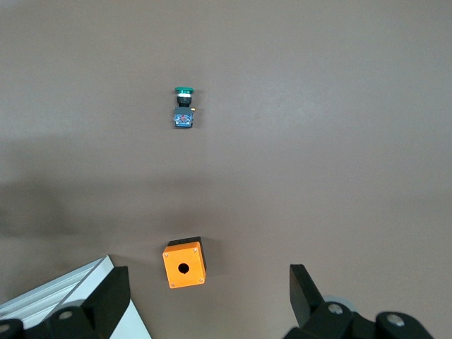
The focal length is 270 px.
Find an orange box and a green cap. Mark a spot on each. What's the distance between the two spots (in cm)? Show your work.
Orange box: at (184, 260), depth ≈ 54.8 cm
Green cap: at (181, 90), depth ≈ 53.8 cm
Gap across the image ≈ 34.0 cm
Depth gap = 54.8 - 53.8 = 1.0 cm
Total distance = sqrt(gap across the image^2 + depth gap^2) = sqrt(34.0^2 + 1.0^2) = 34.0 cm
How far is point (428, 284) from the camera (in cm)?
61.9
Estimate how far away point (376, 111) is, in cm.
57.0
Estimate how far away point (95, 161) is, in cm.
58.3
